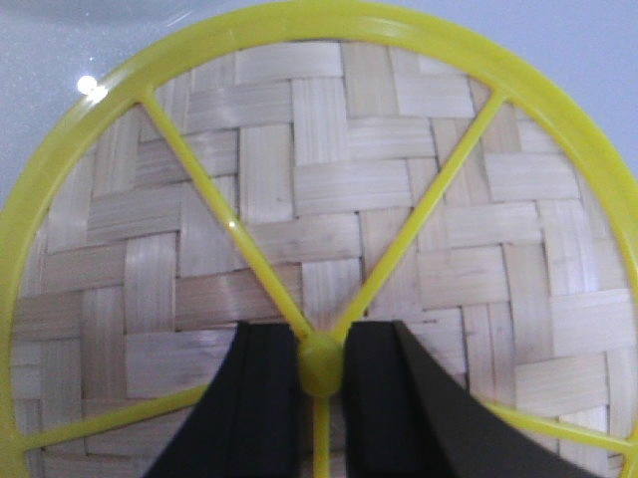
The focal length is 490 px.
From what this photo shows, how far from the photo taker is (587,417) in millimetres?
143

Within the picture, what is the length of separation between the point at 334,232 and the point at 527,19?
4.52 inches

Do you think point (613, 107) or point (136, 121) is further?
point (613, 107)

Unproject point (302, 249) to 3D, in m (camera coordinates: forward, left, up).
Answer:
(0.136, 0.004, -0.006)

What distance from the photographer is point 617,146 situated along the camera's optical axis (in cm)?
17.8

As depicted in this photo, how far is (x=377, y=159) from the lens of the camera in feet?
0.47

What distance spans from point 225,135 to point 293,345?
0.07 metres

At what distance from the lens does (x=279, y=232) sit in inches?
5.42

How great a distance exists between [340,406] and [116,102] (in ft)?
0.37

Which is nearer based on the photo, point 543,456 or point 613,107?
point 543,456

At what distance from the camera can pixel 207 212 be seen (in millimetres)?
140

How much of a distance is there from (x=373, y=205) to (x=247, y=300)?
0.04 metres

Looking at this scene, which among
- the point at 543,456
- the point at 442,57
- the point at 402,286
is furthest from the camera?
the point at 442,57

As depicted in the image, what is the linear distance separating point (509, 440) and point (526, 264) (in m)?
0.08

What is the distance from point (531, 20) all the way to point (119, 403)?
188 mm

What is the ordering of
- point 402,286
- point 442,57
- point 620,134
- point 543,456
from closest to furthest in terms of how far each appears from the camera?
point 543,456
point 402,286
point 442,57
point 620,134

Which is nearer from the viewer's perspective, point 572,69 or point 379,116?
point 379,116

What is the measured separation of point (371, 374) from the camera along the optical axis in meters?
0.10

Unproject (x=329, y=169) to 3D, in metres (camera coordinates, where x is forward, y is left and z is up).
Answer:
(0.143, -0.004, 0.017)

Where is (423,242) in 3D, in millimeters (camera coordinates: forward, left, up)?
(139, -30, -4)

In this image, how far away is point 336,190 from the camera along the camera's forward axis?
5.56 inches

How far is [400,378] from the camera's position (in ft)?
0.31

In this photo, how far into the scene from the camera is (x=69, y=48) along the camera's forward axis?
7.04 inches
